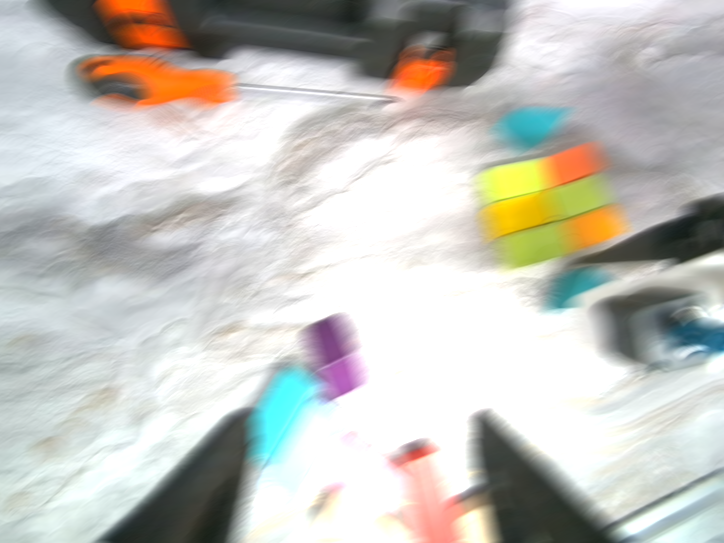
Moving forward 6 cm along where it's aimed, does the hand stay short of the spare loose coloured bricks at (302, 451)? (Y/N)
Y
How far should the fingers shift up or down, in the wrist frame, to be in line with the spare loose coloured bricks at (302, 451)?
13.5 cm down
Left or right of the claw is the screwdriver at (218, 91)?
left
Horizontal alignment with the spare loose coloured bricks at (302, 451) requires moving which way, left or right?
left
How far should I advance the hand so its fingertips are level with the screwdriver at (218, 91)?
22.5 cm
